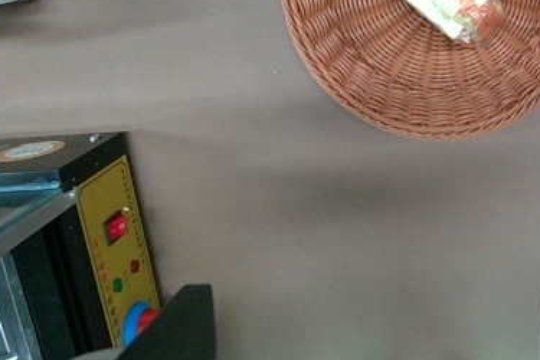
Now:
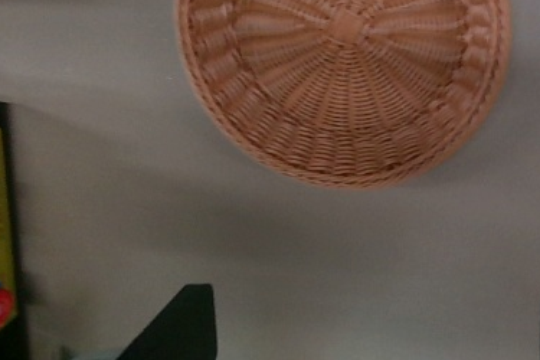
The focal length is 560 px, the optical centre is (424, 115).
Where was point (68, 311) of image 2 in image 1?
hidden
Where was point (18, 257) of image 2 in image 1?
[157, 281]
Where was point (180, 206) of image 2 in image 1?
[304, 197]
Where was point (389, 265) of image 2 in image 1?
[514, 212]
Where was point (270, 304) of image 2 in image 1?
[405, 276]
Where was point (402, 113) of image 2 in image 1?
[505, 56]
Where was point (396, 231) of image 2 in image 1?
[516, 175]
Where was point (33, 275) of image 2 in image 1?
hidden
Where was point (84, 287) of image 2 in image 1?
[224, 298]
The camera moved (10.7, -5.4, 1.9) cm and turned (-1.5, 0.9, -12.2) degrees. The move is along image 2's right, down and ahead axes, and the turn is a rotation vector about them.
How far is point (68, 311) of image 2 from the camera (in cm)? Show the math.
Match in image 1: hidden, so can't triangulate
Depth by eye ~ 64.9 cm
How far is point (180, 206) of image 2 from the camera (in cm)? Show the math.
Match in image 1: (304, 197)
Lens distortion: small
Without the rotation = (304, 197) rotated by (1.5, -0.9, 12.2) degrees = (282, 154)
Shift in x = 282 - 180 = 102 px
Pixels from centre = 282 - 424 = -142 px
Depth = (focal length * move right - pixels from centre * move ahead) / shift = (560 * 10.7 - (-142) * 1.9) / 102 = (5992 - (-269.8)) / 102 = 6261.8 / 102 = 61.4 cm
